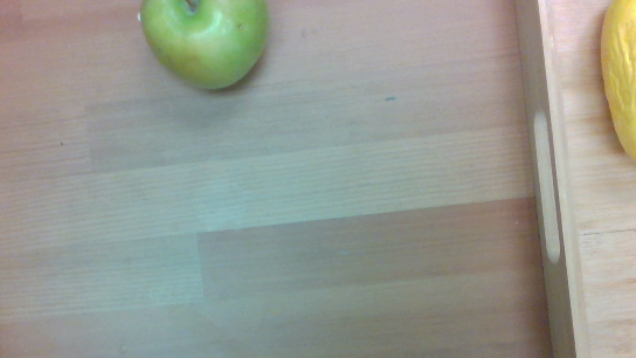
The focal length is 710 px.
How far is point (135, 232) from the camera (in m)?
0.453
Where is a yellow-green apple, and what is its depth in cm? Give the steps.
Pixel: (206, 31)
Opposite edges: (146, 38), (267, 38)
Size in pixels = 267 − 146 = 121 px
Actual size ≈ 7.1 cm
Distance = focal length × actual size ÷ size in pixels = 710 × 7.1 ÷ 121 = 41.7 cm
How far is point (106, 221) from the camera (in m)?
0.454
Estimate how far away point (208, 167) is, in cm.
45.1
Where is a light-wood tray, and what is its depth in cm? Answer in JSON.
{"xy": [546, 221], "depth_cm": 42.5}
